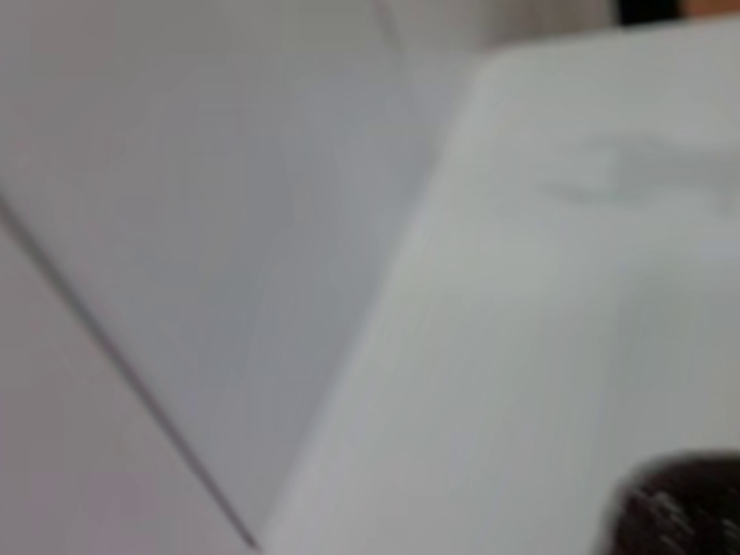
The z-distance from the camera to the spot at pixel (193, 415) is 50 centimetres.
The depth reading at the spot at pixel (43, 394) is 41 centimetres.
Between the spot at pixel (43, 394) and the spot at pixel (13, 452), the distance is 3 centimetres.
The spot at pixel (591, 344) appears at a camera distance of 60 centimetres.
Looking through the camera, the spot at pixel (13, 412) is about 39 centimetres away.
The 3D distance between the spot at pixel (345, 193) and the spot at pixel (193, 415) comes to 24 centimetres.
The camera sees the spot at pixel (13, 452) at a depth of 39 centimetres.
